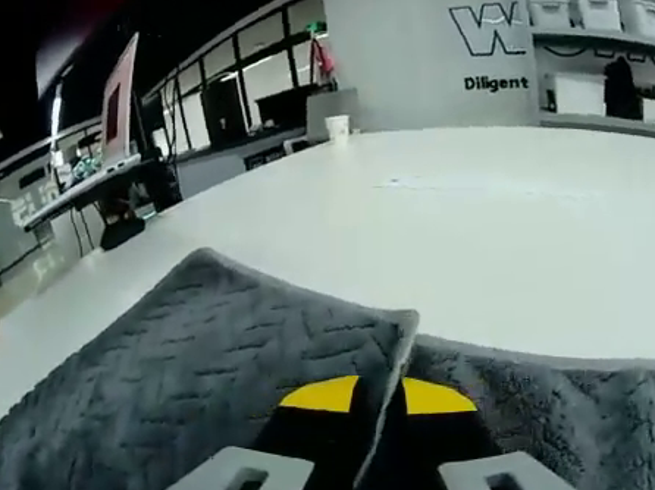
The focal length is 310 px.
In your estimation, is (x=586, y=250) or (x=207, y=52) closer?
(x=586, y=250)

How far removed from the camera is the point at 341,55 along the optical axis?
2.416m

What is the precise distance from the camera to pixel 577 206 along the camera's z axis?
22.8 cm

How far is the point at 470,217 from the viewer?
0.838 feet

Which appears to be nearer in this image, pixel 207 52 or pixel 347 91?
pixel 347 91

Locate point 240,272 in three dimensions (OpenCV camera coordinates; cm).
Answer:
(-6.4, 2.0, 21.9)

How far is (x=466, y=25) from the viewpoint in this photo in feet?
5.916

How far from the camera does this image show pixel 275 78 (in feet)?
12.206

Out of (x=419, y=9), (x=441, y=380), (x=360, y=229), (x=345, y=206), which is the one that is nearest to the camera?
(x=441, y=380)

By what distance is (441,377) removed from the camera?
0.383 ft

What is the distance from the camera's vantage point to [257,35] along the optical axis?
11.583 ft

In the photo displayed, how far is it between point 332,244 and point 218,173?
2248mm

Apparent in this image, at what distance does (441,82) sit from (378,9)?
868 mm

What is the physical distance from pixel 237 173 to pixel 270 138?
378 mm

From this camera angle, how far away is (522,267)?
6.80 inches

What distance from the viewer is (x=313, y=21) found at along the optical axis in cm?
303.9

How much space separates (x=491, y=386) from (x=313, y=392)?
0.072 m

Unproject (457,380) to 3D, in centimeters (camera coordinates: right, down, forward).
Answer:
(5.3, 5.8, 11.3)

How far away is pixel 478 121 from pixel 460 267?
2477 millimetres

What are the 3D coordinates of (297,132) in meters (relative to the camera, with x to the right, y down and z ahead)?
(-0.263, -0.915, 2.422)

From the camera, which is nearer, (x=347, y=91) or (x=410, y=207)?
(x=410, y=207)

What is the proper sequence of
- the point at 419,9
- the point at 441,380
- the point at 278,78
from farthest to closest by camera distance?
the point at 278,78 → the point at 419,9 → the point at 441,380

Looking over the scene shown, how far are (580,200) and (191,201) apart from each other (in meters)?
0.662
